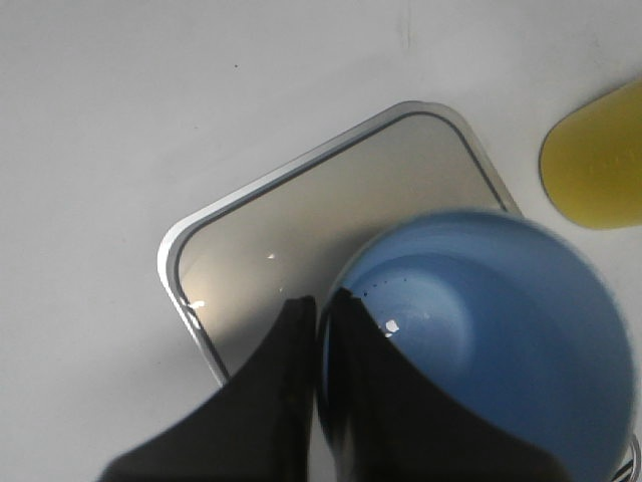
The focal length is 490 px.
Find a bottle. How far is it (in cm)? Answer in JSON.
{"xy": [594, 161], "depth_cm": 21.5}
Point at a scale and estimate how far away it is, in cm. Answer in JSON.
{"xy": [300, 231], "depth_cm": 19.3}
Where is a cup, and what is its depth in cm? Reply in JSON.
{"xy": [492, 331], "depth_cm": 18.1}
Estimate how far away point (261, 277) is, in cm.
18.9
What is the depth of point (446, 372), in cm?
19.2
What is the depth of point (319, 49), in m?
0.242
